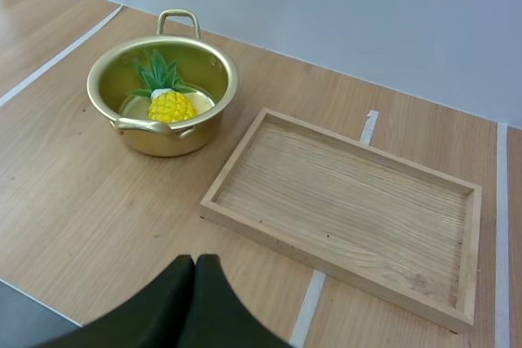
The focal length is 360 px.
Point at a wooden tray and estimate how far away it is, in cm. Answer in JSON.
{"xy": [385, 223], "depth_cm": 37.1}
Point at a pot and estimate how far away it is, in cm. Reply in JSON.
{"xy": [205, 67], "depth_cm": 45.5}
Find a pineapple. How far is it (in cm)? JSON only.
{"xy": [171, 107], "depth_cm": 39.1}
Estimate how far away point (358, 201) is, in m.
0.39
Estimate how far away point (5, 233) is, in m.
0.35
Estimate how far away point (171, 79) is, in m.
0.43
